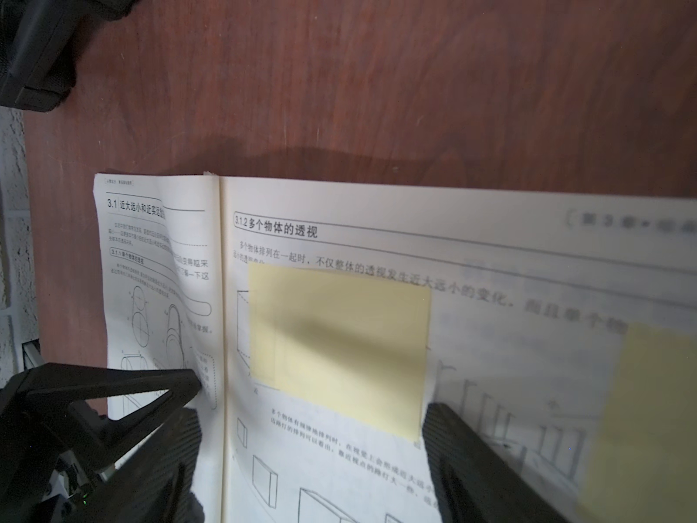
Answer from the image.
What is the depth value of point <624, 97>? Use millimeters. 82mm
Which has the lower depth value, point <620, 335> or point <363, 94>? point <620, 335>
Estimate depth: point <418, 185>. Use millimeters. 107mm
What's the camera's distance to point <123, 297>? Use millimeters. 222mm
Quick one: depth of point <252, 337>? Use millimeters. 143mm
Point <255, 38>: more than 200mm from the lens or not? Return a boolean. false
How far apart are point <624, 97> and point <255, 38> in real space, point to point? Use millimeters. 138mm
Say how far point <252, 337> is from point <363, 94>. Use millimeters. 113mm
